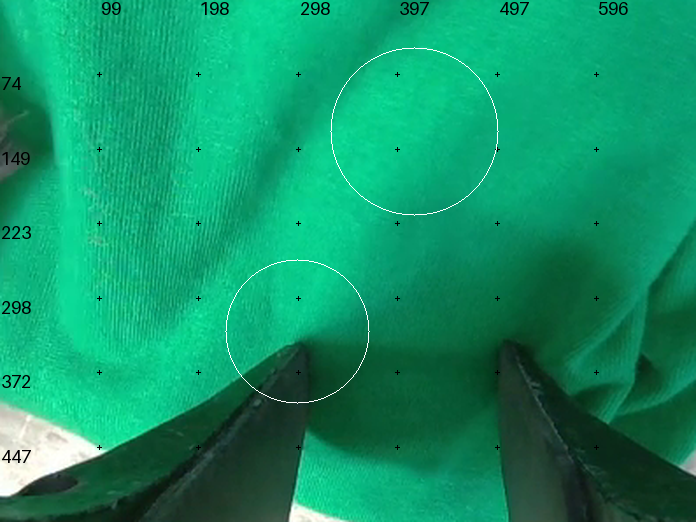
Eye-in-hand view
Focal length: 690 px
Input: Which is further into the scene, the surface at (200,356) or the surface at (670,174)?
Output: surface at (200,356)
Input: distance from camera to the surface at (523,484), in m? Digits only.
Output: 0.105
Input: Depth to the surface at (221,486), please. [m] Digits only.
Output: 0.091
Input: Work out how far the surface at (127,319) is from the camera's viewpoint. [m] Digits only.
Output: 0.155
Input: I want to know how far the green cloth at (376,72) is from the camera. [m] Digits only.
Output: 0.117
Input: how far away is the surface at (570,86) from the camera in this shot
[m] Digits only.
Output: 0.107
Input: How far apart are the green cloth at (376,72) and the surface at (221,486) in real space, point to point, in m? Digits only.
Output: 0.069
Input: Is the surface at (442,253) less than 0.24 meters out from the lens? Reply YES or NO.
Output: YES
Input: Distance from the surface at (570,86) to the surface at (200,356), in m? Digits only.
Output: 0.097
